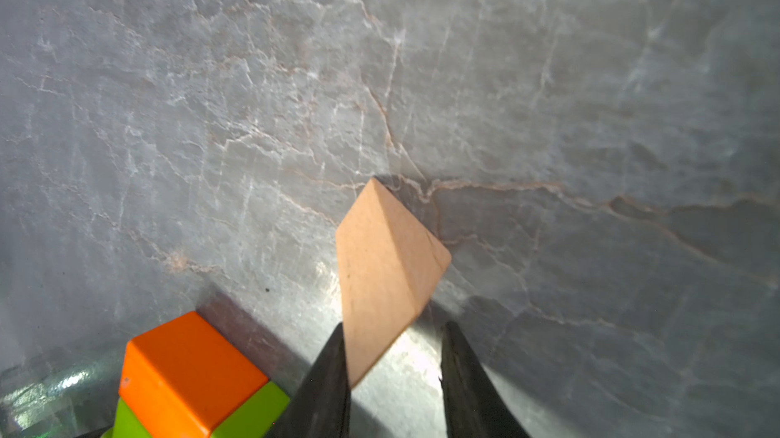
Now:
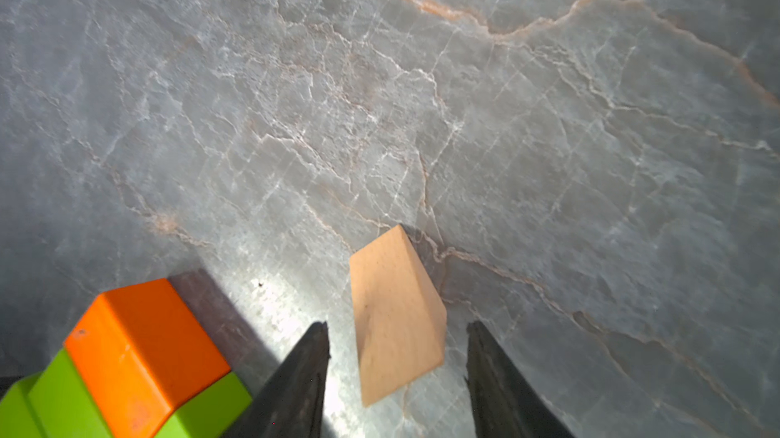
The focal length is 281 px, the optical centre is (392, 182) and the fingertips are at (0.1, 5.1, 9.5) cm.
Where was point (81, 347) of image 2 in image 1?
[131, 393]
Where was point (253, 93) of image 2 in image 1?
[204, 105]
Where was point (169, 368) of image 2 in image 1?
[202, 394]
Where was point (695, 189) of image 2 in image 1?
out of view
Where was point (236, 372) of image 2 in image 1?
[274, 380]
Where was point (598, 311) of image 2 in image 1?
[643, 189]
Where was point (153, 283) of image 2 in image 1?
[180, 319]
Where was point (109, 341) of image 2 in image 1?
[146, 382]
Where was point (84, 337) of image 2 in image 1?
[129, 384]
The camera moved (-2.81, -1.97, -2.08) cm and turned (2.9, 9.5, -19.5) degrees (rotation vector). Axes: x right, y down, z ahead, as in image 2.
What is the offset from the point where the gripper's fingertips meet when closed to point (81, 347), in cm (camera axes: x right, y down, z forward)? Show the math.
Same point in image 1: (131, 393)
Lens distortion: small
With the camera's turn undone = (131, 393) rotated by (-2.9, -9.5, 19.5) degrees = (-66, 331)
Disparity in x = -66 - 81 = -147 px
Pixels from centre = -66 - 392 = -458 px
Depth = (focal length * move right - pixels from centre * move ahead) / disparity = (281 * (-2.81) - (-458) * (-2.08)) / (-147) = (-789.61 - 952.64) / (-147) = -1742.25 / (-147) = 11.9 cm
Right of the camera ≈ -13.2 cm
Down from the camera ≈ 6.6 cm
From the fingertips = (right, down, depth) - fingertips = (-13.2, 6.6, 11.9) - (0.1, 5.1, 9.5) = (-13.3, 1.5, 2.4) cm
Between the fingers? no
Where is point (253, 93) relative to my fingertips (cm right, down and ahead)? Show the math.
Same point in image 1: (204, 105)
Lens distortion: small
With the camera's turn undone = (204, 105) rotated by (-2.9, -9.5, 19.5) degrees = (174, 39)
Disparity in x = 174 - 253 = -79 px
Pixels from centre = 174 - 392 = -218 px
Depth = (focal length * move right - pixels from centre * move ahead) / disparity = (281 * (-2.81) - (-218) * (-2.08)) / (-79) = (-789.61 - 453.44) / (-79) = -1243.05 / (-79) = 15.7 cm
Right of the camera ≈ -7.8 cm
Down from the camera ≈ -4.6 cm
From the fingertips = (right, down, depth) - fingertips = (-7.8, -4.6, 15.7) - (0.1, 5.1, 9.5) = (-7.9, -9.7, 6.2) cm
Between the fingers? no
